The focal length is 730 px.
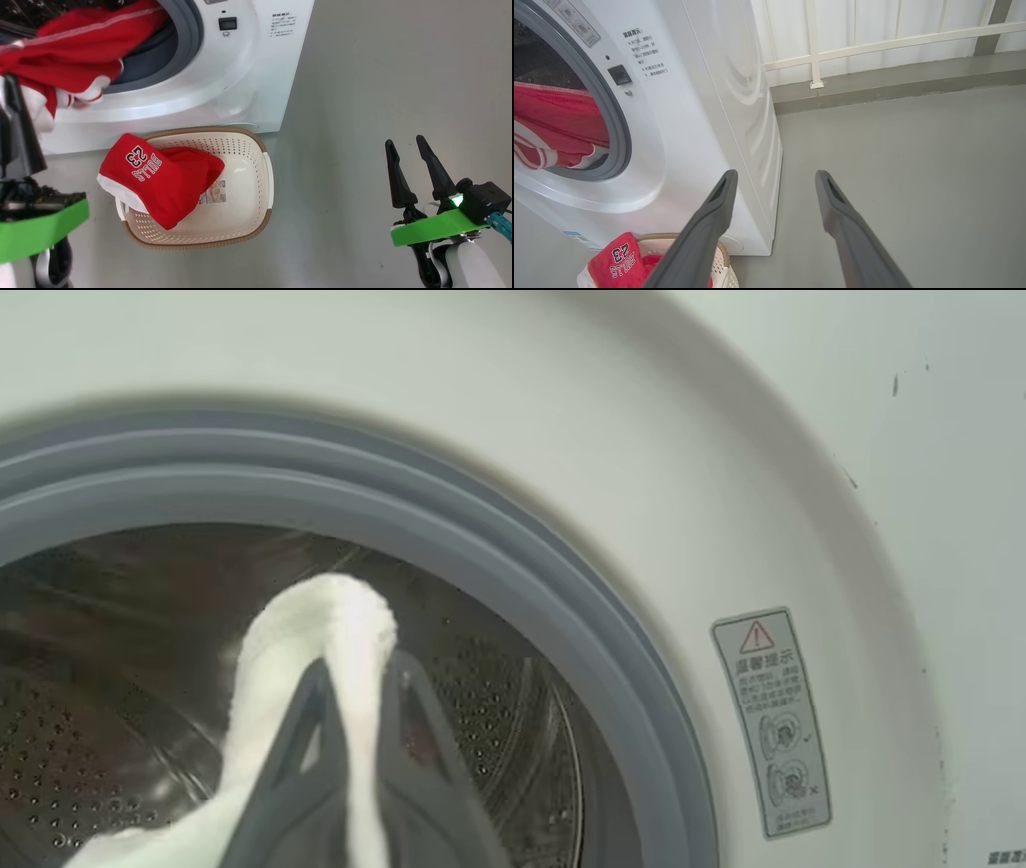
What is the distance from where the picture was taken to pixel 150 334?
17.0 centimetres

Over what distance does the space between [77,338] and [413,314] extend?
8.6 centimetres

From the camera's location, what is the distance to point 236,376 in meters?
0.178

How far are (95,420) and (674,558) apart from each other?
163 mm

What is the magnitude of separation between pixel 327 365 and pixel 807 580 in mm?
152

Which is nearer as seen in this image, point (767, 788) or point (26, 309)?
point (26, 309)

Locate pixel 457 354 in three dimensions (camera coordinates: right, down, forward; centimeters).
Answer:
(-1.5, -5.9, 19.3)

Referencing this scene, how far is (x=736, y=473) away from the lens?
0.219 m

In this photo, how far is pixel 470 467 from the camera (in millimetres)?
201

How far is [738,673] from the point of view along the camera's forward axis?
233 mm

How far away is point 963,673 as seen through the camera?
24.2 cm

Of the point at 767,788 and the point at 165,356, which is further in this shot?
the point at 767,788

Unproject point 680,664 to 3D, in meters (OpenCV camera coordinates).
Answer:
(0.049, 0.026, 0.228)

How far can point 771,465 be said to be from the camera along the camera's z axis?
220 millimetres

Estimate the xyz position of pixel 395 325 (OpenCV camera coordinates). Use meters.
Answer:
(-0.031, -0.066, 0.187)

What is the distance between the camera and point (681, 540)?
0.220 metres

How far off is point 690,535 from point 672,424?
0.032 m

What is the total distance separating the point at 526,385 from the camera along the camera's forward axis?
20.0cm

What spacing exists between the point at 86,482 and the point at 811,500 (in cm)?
19.9

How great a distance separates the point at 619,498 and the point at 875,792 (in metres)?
0.132
